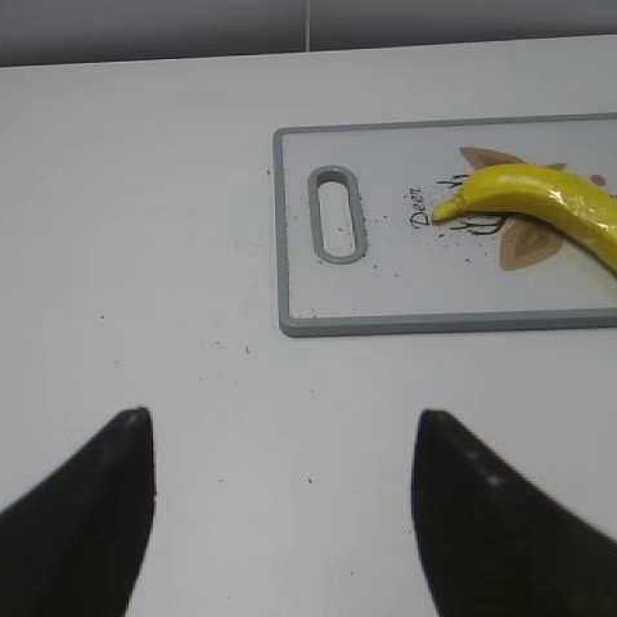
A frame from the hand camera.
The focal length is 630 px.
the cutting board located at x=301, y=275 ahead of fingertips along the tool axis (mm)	326
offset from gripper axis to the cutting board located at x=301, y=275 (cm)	1.7 to the right, then 7.7 down
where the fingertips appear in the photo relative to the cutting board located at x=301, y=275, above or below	below
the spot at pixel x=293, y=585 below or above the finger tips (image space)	below
